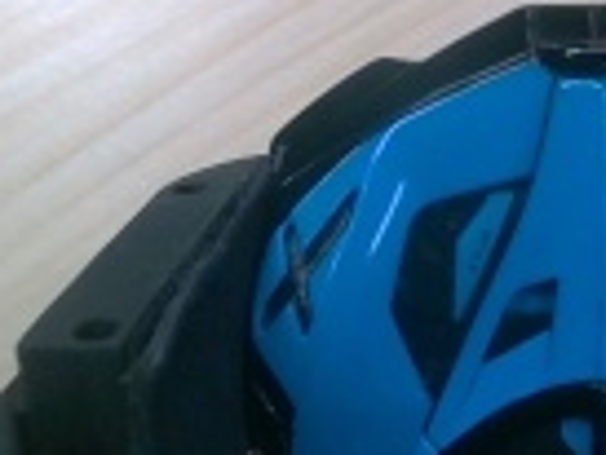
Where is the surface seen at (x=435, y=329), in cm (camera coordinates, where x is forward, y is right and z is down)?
(7.8, 1.1, 0.8)

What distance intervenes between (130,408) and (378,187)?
0.088 feet

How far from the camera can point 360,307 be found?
0.264 feet

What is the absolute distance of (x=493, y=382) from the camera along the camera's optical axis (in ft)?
0.25

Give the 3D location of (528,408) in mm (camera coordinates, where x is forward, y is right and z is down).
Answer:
(74, 18, 14)

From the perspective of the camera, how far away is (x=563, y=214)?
0.07m

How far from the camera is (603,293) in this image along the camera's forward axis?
0.07m

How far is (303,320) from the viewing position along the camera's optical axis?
0.270 feet

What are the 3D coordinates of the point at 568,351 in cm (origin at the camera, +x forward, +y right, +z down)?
(7.3, 2.1, 1.0)

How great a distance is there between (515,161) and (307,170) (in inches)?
0.78

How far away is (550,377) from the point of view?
0.07 meters

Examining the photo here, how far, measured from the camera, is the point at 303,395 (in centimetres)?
8.1

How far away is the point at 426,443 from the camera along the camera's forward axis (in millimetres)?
76

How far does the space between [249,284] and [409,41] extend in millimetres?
174

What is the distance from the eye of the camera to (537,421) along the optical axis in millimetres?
73

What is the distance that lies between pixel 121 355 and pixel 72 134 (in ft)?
0.57

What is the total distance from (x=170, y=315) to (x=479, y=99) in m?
0.03
